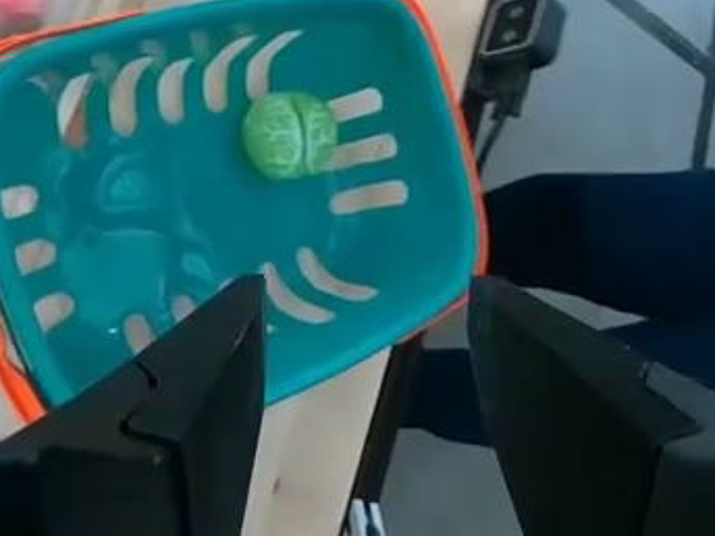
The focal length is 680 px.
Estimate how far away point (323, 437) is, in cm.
40.1
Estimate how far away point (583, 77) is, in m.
1.820
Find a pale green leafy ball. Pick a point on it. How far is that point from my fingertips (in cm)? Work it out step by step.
Where the fingertips would meet: at (380, 310), depth ≈ 11.0 cm
Pale green leafy ball: at (287, 125), depth ≈ 36.6 cm
Forward = object depth − fingertip depth = 36.6 − 11.0 = 25.6 cm
Right of the fingertips ≈ -2.7 cm
Down from the fingertips ≈ -5.6 cm
Distance = √(forward² + right² + down²) = √(25.6² + (-2.7)² + (-5.6)²) = 26.3 cm
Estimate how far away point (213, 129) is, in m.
0.375
